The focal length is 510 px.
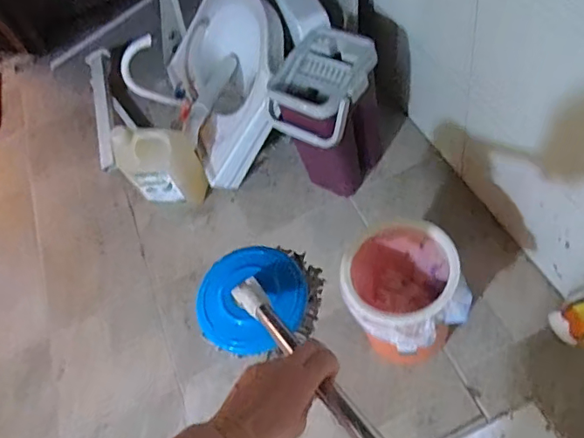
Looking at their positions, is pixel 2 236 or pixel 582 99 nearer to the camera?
pixel 582 99

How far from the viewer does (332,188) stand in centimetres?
143.6

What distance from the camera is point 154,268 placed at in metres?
1.423

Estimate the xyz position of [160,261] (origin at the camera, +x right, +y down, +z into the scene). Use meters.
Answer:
(-0.362, 0.117, 1.432)

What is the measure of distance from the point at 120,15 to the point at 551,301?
5.485 ft

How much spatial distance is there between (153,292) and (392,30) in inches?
37.68

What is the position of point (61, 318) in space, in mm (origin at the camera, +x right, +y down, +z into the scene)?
(-612, 264, 1403)

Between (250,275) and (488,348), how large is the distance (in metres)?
0.660

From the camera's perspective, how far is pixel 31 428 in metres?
1.271

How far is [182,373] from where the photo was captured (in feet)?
4.118

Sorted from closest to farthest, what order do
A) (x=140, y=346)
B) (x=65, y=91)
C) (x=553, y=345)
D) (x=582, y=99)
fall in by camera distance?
(x=582, y=99) → (x=553, y=345) → (x=140, y=346) → (x=65, y=91)

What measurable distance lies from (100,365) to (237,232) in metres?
0.482

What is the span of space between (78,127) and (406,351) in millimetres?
1394

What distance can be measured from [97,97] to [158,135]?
1.855 feet

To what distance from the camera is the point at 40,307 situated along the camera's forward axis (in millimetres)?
1429

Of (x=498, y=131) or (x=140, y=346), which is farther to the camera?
(x=140, y=346)

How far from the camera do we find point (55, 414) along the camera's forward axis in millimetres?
1280

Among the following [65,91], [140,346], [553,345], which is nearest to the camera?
[553,345]

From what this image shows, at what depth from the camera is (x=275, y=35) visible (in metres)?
1.349

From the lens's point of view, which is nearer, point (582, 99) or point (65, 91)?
point (582, 99)

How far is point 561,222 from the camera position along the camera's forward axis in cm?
99.7

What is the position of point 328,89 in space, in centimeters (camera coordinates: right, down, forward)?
(8.2, -28.7, 112.3)

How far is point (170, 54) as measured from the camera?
70.35 inches
